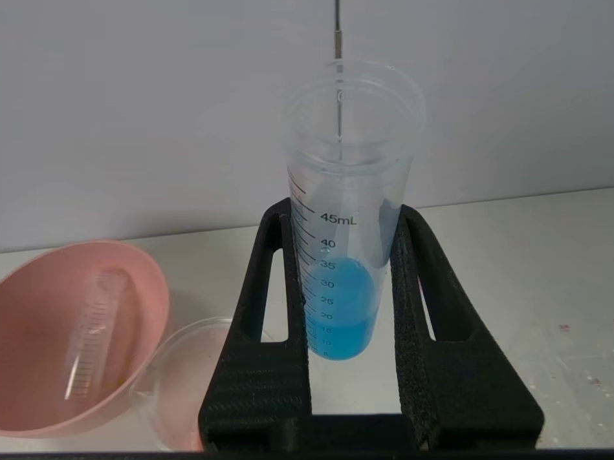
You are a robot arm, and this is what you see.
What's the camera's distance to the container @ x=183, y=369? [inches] 13.7
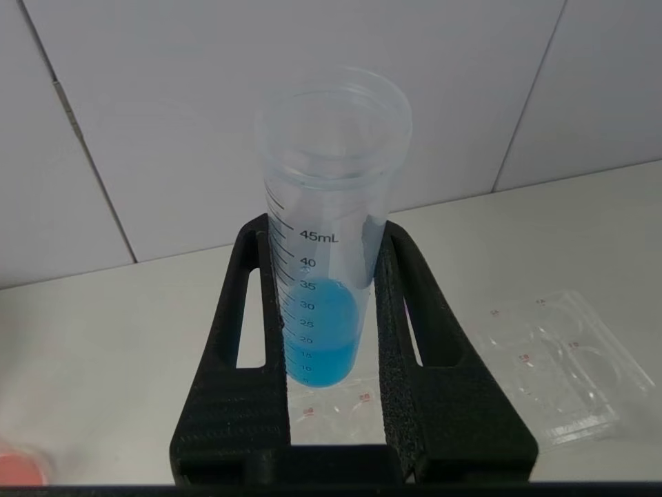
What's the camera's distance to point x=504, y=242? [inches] 18.6
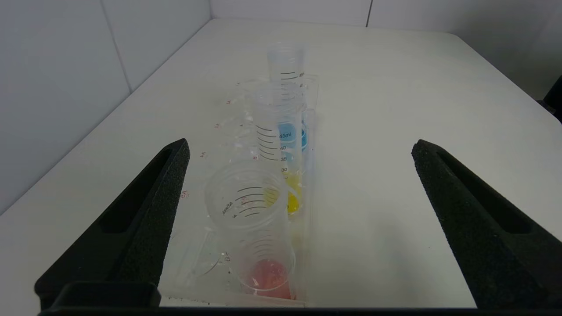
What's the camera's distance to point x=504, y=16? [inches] 24.1
